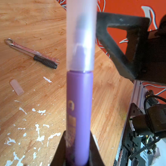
- Depth to point (107, 104), please. (Unit: inches)
- 14.8in
- Is it more than 2.5in from the camera to point (164, 79)? (Y/N)
- Y
- Which of point (7, 45) and point (26, 138) is at the greater distance from the camera?
- Point (7, 45)
- Need depth of point (34, 141) from the camera. (Unit: inches)
- 8.0in
- Let me know the depth of point (39, 117). (Unit: inches)
- 9.0in
- Let me know the depth of point (96, 96). (Unit: inches)
- 14.3in
